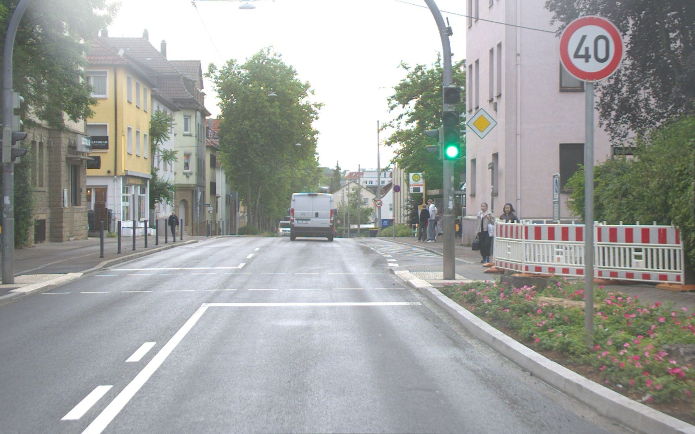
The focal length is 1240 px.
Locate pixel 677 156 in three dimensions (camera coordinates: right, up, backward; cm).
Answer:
(526, 88, -1959)

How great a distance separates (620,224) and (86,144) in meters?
35.2

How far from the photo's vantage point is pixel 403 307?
16.6 metres

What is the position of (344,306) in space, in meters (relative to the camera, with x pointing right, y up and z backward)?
(-0.01, -1.26, -16.72)

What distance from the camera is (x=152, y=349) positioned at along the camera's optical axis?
1213cm

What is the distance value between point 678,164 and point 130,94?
4938cm

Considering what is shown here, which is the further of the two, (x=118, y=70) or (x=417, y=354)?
(x=118, y=70)

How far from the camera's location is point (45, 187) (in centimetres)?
4317

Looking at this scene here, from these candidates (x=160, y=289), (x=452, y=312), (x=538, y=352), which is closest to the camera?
(x=538, y=352)

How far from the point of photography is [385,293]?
19386 mm

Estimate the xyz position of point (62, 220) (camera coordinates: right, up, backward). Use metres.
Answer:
(-11.22, -0.32, -49.26)

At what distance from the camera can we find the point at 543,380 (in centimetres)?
1016

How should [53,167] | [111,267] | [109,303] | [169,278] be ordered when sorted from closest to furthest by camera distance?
1. [109,303]
2. [169,278]
3. [111,267]
4. [53,167]

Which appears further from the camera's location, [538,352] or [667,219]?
[667,219]

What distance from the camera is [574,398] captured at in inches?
368

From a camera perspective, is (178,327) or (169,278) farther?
(169,278)

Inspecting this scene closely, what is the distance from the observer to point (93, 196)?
53961 mm

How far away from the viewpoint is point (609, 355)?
10174 mm

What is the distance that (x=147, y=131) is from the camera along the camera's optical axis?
7229cm

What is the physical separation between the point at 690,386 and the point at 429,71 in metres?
58.9

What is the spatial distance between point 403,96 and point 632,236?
162 feet

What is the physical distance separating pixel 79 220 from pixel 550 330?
130 feet

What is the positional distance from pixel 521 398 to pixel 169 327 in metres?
6.38
